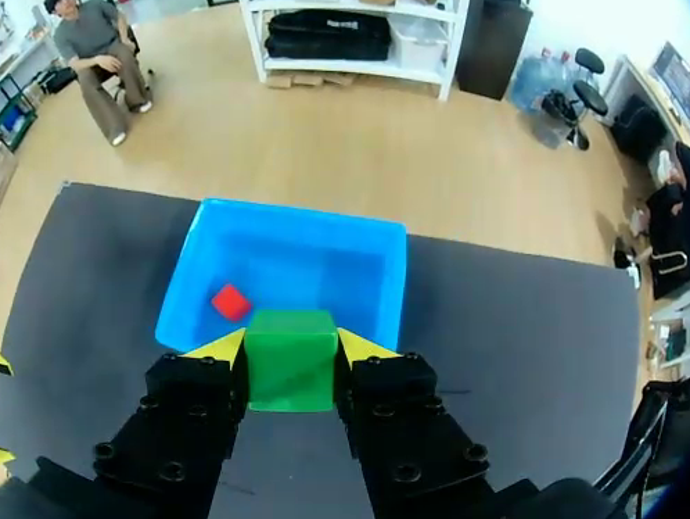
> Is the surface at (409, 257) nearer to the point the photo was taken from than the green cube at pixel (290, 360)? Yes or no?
no
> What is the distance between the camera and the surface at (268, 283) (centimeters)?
33.6
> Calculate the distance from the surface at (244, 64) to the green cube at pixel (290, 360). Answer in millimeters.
2132
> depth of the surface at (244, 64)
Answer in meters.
1.605
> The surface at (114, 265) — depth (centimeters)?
33.4
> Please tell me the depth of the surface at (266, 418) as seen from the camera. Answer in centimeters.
28.4
